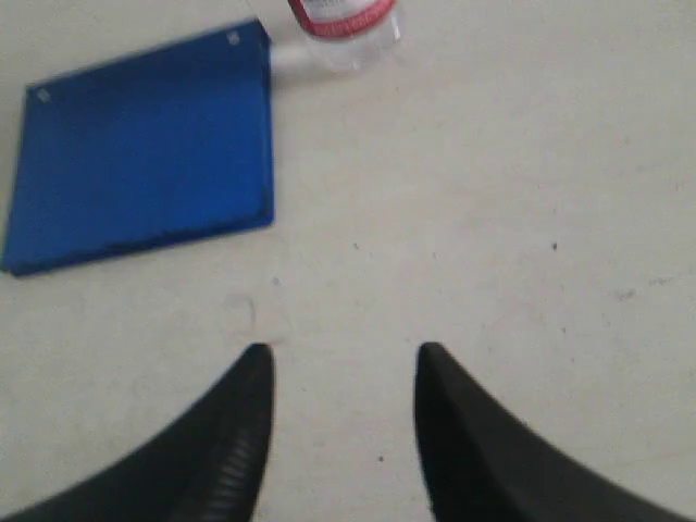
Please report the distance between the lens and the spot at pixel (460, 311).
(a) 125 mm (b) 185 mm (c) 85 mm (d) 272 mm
(d)

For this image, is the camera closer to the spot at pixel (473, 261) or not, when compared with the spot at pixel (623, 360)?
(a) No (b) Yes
(a)

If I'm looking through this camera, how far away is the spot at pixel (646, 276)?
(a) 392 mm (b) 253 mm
(b)

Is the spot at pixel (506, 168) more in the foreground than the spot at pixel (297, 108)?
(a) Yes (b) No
(a)

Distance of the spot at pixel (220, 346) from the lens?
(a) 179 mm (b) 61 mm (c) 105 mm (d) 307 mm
(d)

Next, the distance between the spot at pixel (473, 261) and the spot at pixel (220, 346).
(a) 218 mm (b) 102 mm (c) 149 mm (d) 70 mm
(c)

